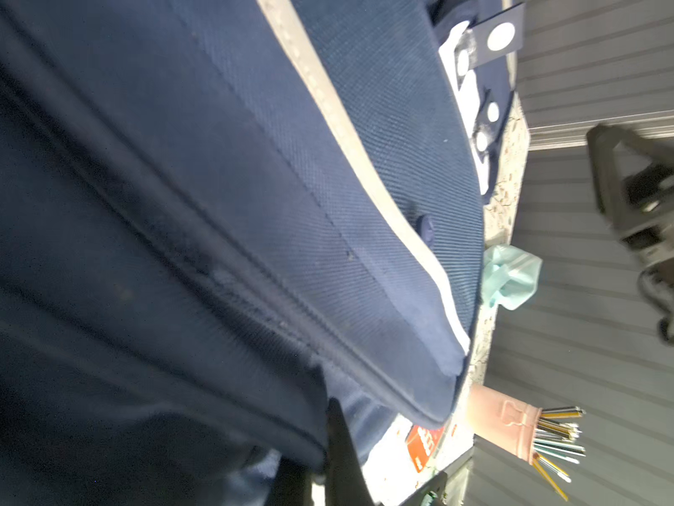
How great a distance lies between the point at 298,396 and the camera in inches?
3.15

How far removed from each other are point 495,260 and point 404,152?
1.671 ft

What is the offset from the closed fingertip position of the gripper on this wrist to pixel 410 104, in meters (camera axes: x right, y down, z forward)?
(0.034, -0.100, 0.009)

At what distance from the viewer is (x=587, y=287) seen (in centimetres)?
65.8

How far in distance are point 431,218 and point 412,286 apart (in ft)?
0.103

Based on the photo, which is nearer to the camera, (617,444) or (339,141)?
(339,141)

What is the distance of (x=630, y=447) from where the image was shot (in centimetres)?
57.0

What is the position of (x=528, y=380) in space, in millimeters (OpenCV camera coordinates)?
(436, 272, 685)

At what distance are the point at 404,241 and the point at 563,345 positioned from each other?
2.476 feet

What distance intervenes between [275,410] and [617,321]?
80.3 centimetres

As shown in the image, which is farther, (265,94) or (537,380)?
(537,380)

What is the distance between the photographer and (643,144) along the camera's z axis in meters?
0.226

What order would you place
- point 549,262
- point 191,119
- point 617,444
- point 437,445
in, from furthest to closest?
1. point 549,262
2. point 617,444
3. point 437,445
4. point 191,119

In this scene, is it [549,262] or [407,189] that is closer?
[407,189]

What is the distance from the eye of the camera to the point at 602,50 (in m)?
0.515

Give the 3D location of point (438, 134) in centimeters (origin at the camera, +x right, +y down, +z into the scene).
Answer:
(4.2, -4.6, 12.1)

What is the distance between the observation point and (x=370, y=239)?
3.55 inches

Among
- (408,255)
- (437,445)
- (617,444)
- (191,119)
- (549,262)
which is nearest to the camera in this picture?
(191,119)

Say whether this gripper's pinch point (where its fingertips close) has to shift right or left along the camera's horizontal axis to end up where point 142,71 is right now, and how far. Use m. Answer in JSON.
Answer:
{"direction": "left", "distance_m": 0.026}

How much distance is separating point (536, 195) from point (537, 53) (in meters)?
0.321

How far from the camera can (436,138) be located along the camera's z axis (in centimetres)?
12.0

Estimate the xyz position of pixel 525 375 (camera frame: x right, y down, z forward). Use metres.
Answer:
(0.432, 0.265, 0.691)

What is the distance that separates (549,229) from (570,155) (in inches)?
6.89

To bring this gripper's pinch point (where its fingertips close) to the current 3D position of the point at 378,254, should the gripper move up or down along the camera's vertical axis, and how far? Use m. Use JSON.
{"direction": "up", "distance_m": 0.050}

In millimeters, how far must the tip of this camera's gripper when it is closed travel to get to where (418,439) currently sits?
416

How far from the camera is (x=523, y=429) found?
1.743ft

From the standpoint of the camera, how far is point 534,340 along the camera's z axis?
2.279 feet
